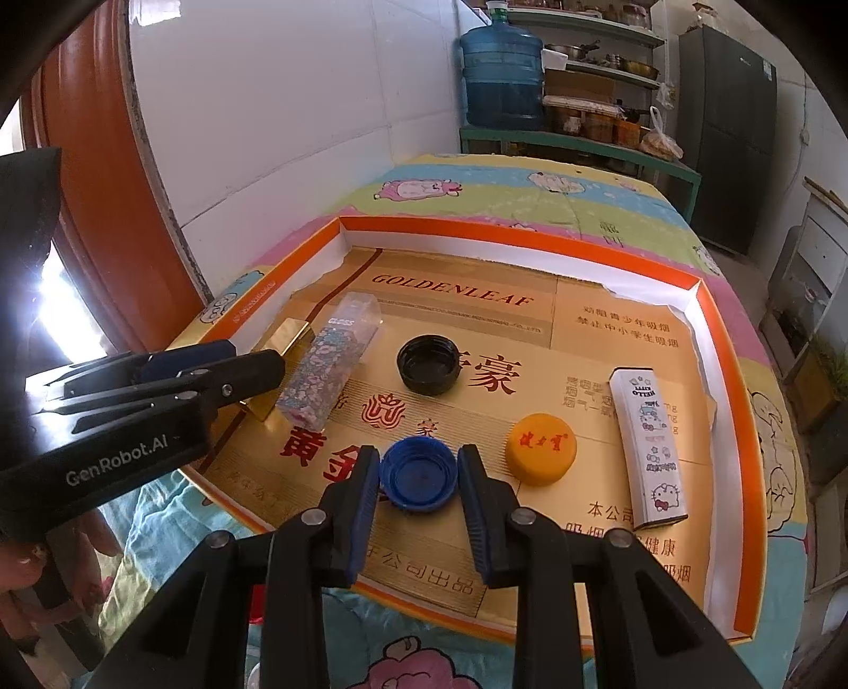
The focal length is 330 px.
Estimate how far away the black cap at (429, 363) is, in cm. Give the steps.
Real size: about 3.2 cm
Opposite edges: (429, 334), (429, 396)
Size in the image = 396 - 334 = 62 px
Depth = focal length * real size / size in the image = 330 * 3.2 / 62 = 17.0 cm
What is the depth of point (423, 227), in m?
0.24
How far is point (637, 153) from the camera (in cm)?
66.3
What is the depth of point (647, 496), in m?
0.10
